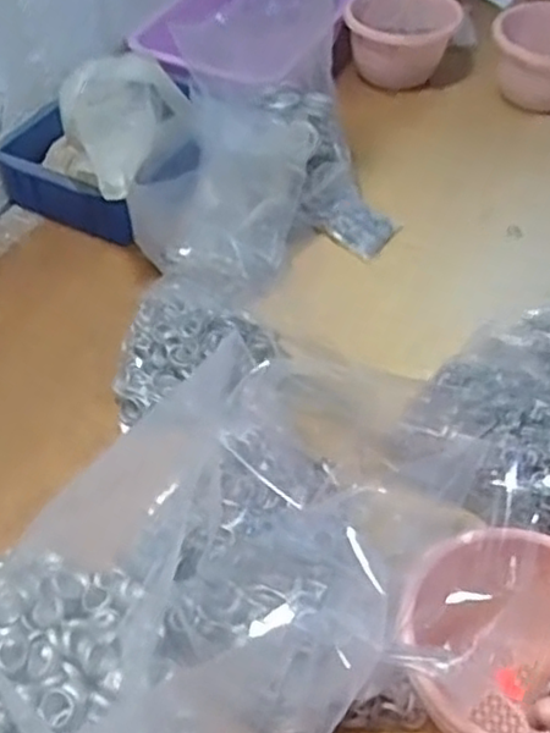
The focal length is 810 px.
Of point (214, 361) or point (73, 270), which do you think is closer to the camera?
point (214, 361)

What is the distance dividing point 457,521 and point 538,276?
1.025ft

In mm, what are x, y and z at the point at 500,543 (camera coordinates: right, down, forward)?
(150, 119, 552)

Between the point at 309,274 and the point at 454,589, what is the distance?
0.44 metres

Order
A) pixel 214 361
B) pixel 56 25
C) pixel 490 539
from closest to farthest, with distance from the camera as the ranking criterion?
pixel 490 539 < pixel 214 361 < pixel 56 25

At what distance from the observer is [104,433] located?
705 millimetres

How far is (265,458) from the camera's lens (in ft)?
2.03

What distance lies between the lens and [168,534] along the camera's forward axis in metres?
0.58

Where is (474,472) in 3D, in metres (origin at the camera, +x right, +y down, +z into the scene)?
(0.153, 0.082, 0.639)

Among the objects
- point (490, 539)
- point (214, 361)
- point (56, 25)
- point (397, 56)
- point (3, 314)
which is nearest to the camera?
point (490, 539)

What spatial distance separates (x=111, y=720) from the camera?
500 mm

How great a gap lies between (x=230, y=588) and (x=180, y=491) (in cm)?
8.0

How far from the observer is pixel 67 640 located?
0.52 metres

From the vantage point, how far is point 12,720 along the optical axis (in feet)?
1.57

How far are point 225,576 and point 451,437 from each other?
0.21 meters

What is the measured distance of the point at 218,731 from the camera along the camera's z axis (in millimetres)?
510

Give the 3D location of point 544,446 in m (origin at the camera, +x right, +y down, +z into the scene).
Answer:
(0.203, 0.061, 0.631)

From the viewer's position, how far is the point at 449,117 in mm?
1025

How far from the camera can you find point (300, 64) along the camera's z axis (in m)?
0.89

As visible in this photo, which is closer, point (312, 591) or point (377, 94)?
point (312, 591)

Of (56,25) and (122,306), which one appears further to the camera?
(56,25)

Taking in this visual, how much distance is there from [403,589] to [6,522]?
0.33 m

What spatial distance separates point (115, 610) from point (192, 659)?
0.06 meters
